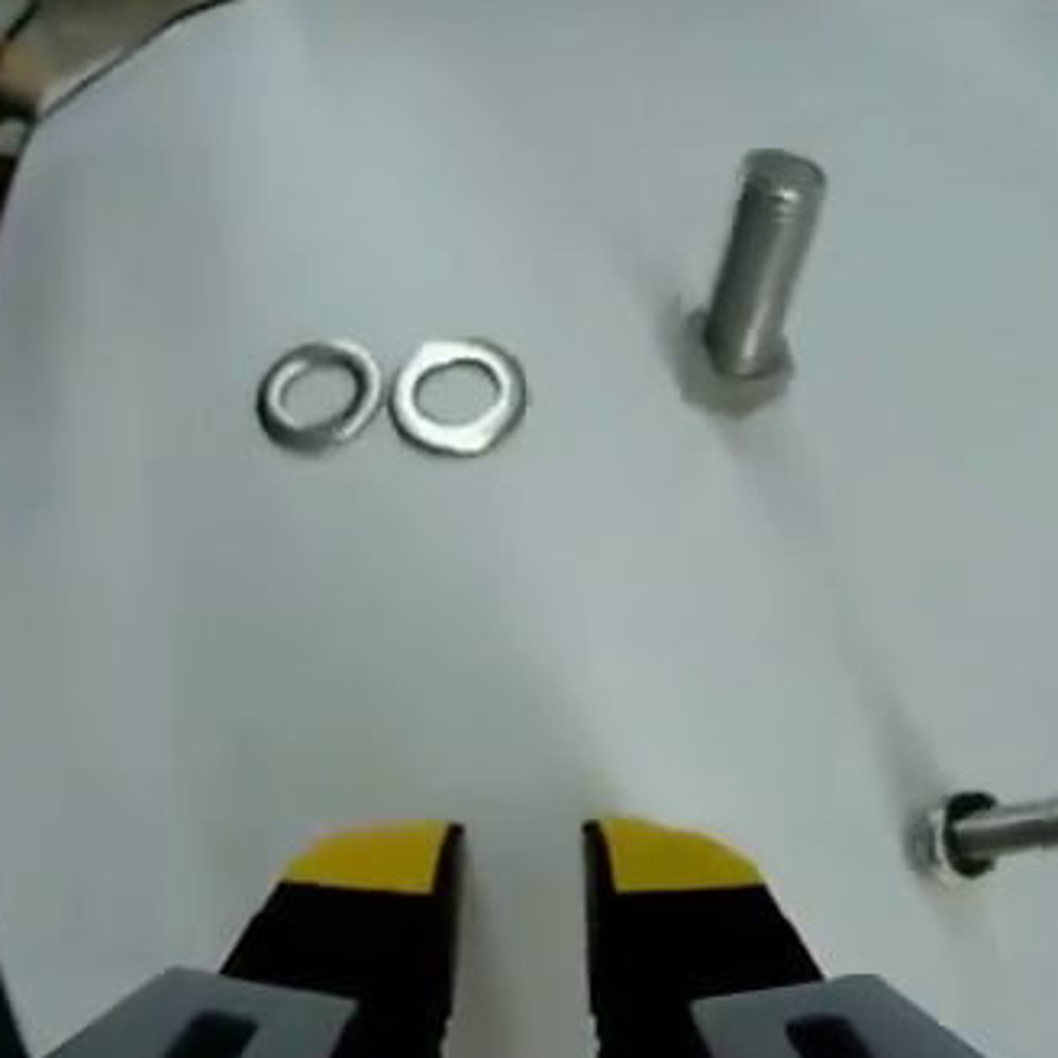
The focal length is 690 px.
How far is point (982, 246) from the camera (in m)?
0.20
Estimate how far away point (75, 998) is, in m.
0.11
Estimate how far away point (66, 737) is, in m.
0.14
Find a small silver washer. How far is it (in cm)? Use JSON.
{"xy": [485, 430], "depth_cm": 17.1}
